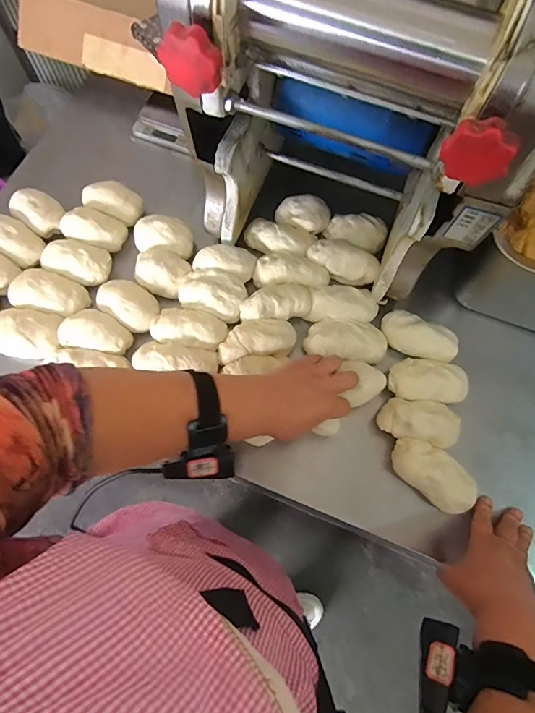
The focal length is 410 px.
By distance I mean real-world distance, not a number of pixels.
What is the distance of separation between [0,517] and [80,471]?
0.074 m

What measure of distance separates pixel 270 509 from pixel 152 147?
39.57 inches

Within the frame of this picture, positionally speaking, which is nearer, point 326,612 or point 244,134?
point 244,134

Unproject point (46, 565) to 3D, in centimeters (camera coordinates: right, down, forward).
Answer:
(-11.9, 11.3, 22.3)

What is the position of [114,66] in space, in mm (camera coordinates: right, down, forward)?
(-234, -445, 634)

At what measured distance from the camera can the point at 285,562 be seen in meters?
1.186

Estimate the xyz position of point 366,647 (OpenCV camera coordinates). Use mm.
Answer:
(272, 801, 1138)

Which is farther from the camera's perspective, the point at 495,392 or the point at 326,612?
the point at 326,612

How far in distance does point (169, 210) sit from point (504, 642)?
0.647 m

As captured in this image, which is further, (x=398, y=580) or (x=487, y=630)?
(x=398, y=580)

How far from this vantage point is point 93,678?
186 millimetres

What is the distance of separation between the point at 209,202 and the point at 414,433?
14.99 inches

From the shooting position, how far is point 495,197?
0.337m

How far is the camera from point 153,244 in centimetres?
56.2

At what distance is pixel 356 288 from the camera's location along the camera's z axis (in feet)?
1.894

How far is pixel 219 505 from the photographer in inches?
50.00

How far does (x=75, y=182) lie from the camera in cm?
63.2

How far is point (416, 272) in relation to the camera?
504 millimetres

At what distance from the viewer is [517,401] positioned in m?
0.686

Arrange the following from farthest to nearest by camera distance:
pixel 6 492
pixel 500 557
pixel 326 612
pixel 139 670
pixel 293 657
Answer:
pixel 326 612 → pixel 500 557 → pixel 293 657 → pixel 6 492 → pixel 139 670

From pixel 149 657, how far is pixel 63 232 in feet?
1.722

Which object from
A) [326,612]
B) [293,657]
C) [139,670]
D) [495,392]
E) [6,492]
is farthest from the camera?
[326,612]

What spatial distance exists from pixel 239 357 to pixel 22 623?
35.6 centimetres
